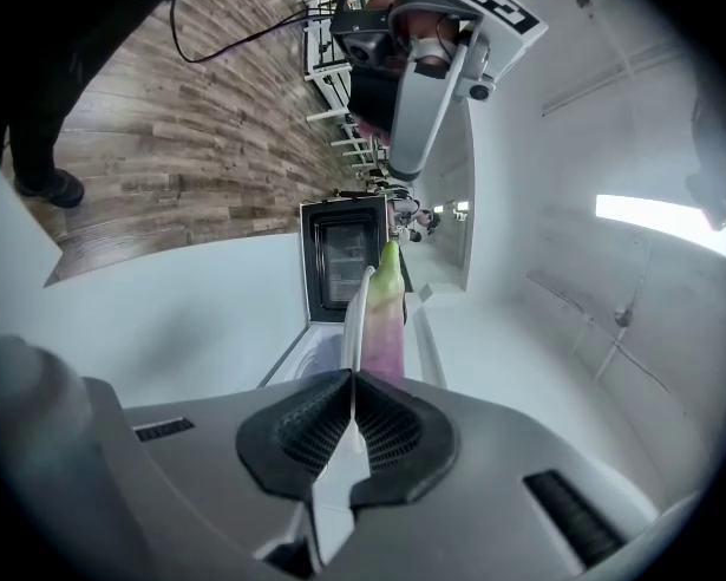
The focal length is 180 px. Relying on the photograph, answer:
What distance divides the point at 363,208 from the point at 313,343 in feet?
1.290

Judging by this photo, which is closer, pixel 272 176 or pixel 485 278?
pixel 272 176

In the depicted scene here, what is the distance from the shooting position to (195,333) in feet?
0.632

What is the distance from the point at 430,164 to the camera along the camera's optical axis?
427.4cm

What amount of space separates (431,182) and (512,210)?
3.262 meters

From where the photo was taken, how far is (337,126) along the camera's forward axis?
10.193ft

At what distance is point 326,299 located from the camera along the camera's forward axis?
20.78 inches

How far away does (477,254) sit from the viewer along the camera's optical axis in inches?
90.03

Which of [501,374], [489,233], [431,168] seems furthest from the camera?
[431,168]

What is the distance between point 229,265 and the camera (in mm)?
258

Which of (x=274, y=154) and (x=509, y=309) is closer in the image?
(x=274, y=154)

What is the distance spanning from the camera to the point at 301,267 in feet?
1.695

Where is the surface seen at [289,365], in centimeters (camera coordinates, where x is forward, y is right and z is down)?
(36.8, -16.3, 17.0)

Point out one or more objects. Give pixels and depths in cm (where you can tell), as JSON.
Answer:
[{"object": "eggplant", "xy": [386, 322], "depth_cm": 13.0}, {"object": "plate", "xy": [352, 322]}]

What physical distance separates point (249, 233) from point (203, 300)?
4.069ft

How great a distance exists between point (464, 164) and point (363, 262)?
14.535 feet

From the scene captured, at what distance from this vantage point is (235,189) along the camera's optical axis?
98.1 cm

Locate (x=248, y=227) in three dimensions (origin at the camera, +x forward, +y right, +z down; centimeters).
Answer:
(116.0, -86.6, -47.4)
